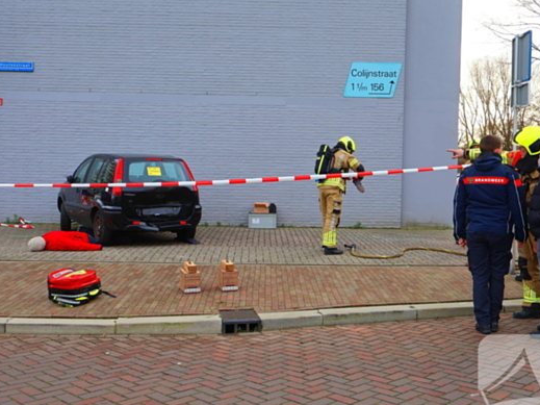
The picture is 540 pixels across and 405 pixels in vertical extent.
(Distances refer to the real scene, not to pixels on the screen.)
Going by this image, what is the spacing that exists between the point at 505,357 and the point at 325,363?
62.0 inches

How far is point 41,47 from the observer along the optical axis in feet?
45.6

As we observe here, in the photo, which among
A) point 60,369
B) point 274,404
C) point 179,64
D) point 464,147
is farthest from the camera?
point 179,64

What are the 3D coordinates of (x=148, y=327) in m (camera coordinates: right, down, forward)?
(-1.20, 1.24, 5.98)

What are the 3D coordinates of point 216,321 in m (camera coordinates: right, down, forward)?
(-0.53, 1.19, 6.05)

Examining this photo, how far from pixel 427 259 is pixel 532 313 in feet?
10.1

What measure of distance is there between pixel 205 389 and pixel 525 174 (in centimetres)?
402

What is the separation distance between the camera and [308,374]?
477 cm

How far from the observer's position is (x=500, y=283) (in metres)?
5.95

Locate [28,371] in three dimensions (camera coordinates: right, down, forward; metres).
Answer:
(-1.93, 1.35, 4.83)

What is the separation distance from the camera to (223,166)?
1409 cm

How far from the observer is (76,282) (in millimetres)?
6528

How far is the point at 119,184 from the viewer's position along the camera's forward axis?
9.98 metres

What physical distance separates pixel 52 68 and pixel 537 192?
37.9 feet

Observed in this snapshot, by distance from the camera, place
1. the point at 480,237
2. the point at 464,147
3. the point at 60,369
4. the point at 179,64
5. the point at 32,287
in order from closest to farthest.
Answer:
the point at 60,369
the point at 480,237
the point at 32,287
the point at 464,147
the point at 179,64

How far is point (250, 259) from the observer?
9317 millimetres

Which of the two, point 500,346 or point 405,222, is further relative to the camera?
point 405,222

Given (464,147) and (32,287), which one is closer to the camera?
(32,287)

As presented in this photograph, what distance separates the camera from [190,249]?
33.7 feet

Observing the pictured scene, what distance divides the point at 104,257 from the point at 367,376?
5.62 metres

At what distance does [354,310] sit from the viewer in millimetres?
6504

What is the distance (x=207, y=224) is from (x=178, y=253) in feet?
14.3

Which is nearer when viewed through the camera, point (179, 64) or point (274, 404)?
point (274, 404)
